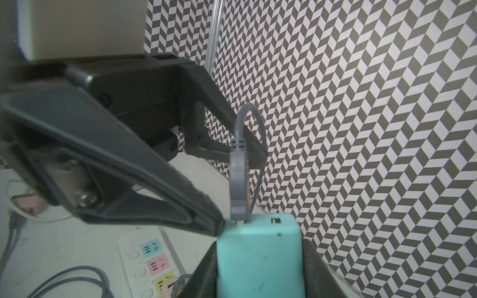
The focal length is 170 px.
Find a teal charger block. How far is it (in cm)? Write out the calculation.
Position in the image: (259, 247)
Edge pixels: (217, 255), (302, 255)
Span in the image = 302 − 217 = 85 px
Physical span ≈ 4.0 cm
Distance = focal length × physical span / span in the image = 170 × 4.0 / 85 = 8.0 cm
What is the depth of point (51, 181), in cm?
7.5
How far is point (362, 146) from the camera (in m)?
0.420
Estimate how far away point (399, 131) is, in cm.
37.4
